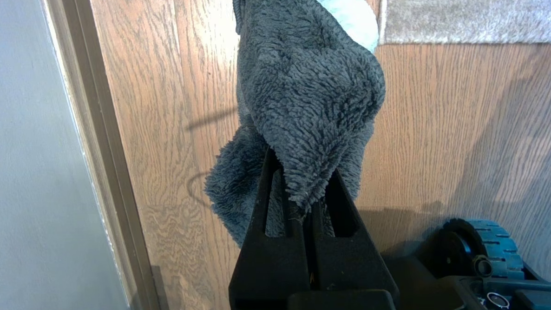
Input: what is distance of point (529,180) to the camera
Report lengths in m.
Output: 0.521 m
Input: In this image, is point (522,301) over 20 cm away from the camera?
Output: yes
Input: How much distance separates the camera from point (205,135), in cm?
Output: 49.6 cm
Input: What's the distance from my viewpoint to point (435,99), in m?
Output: 0.468 m
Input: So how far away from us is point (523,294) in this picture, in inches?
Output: 14.1 in
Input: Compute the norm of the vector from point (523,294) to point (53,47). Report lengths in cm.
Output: 64.1 cm
